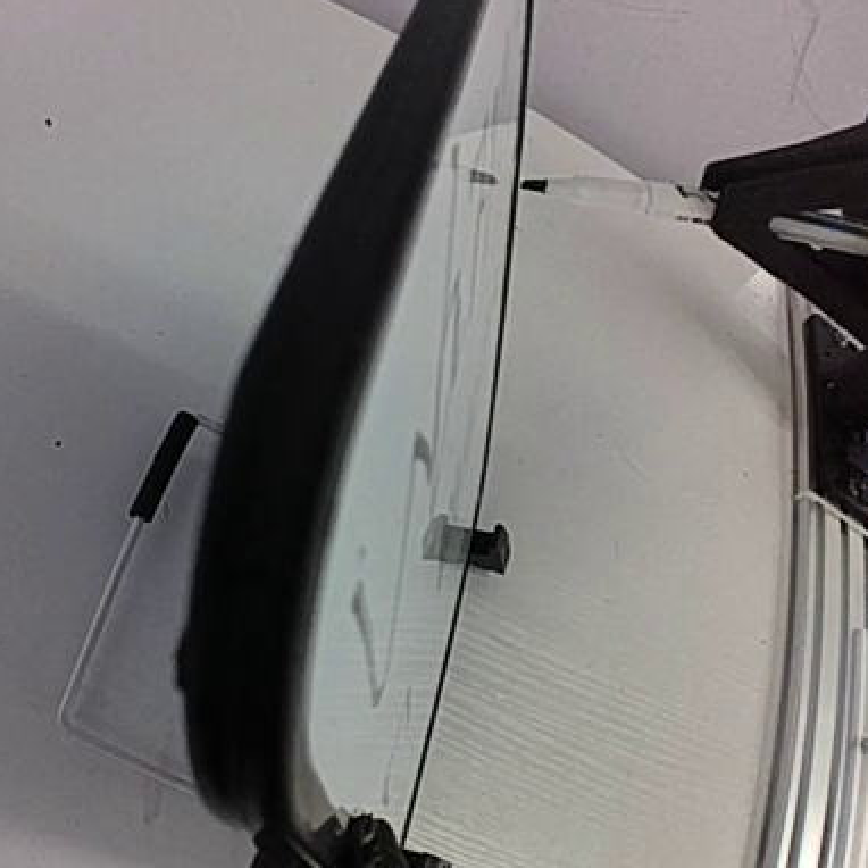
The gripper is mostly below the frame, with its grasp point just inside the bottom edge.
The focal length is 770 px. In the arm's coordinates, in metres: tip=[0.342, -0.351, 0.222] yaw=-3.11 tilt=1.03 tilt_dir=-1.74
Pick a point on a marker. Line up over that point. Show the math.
Marker: pixel (644, 196)
Spot straight below the gripper: (162, 861)
Offset right in the image: about 0.085 m
Offset up in the image: about 0.154 m
Image right, in the arm's axes = (cos(yaw), sin(yaw)) = (cos(-3.11), sin(-3.11)) = (-1.000, -0.032)
Image up, in the arm's axes = (-sin(yaw), cos(yaw)) = (0.032, -1.000)
Move = offset right * image right + offset up * image up = 0.085 * (-1.000, -0.032) + 0.154 * (0.032, -1.000) = (-0.080, -0.157) m
Target = tip + move = (0.342, -0.351) + (-0.080, -0.157) = (0.262, -0.508) m
Distance to move = sqrt((-0.080)^2 + (-0.157)^2) = 0.176 m
Lined up to begin with (within 0.02 m)? 0.176 >= 0.02, so no
